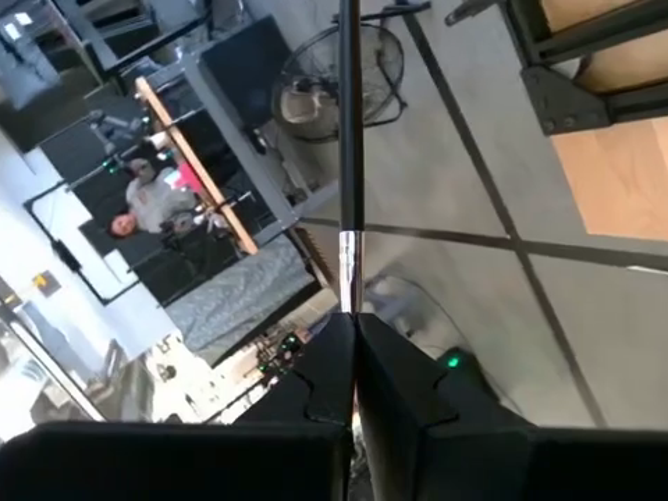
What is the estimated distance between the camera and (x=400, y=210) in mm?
2702

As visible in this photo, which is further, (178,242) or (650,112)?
(178,242)

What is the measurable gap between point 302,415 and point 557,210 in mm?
1817

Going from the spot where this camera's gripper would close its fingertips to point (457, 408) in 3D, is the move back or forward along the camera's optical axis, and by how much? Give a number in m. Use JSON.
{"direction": "back", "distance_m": 0.047}

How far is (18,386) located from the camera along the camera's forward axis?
325.7cm

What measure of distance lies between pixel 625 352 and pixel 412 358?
2146 millimetres

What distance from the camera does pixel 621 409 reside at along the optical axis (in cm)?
209.2

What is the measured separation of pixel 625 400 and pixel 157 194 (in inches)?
117.13

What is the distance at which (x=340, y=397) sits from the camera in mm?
65

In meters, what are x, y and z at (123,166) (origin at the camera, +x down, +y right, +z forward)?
(-0.585, -1.467, 3.045)

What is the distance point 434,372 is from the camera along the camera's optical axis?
7.5 centimetres

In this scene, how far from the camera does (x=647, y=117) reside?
0.318 metres

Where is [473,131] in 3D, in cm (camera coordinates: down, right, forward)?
(-46.1, 53.9, 177.9)

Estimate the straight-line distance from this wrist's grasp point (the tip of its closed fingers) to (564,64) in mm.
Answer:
329

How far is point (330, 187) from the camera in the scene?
3.108 meters

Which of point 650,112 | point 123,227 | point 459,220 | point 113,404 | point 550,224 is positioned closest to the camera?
point 650,112

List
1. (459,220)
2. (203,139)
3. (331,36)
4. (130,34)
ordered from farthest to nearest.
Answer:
(130,34), (203,139), (459,220), (331,36)

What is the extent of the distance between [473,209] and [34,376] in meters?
3.436

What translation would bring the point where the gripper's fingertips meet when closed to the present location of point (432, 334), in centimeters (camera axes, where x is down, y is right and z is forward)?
(62.4, 73.9, 337.3)

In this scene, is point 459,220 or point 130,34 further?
point 130,34

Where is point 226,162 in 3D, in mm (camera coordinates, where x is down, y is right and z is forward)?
(-560, -688, 2829)

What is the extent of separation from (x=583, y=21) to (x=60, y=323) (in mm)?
4359

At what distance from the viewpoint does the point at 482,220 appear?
208.9cm

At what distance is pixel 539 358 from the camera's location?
241.0 cm

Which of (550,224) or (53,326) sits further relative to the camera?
(53,326)

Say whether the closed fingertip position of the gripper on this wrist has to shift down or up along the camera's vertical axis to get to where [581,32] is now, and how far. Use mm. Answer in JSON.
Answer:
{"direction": "up", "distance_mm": 172}

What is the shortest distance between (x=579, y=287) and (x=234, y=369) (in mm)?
3523
